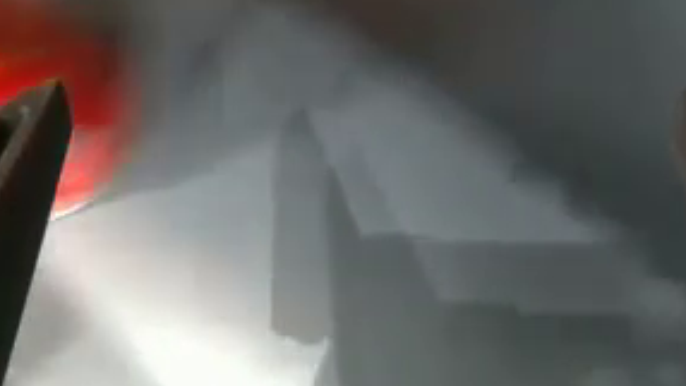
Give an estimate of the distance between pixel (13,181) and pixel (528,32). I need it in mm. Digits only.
175
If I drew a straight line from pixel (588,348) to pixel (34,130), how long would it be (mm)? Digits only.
160
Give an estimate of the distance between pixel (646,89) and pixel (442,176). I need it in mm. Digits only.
65
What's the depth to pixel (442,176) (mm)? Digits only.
228
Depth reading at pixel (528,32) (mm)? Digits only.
237
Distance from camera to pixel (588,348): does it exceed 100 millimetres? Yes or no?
Yes
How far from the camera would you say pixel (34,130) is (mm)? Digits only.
107
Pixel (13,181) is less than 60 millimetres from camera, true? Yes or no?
No
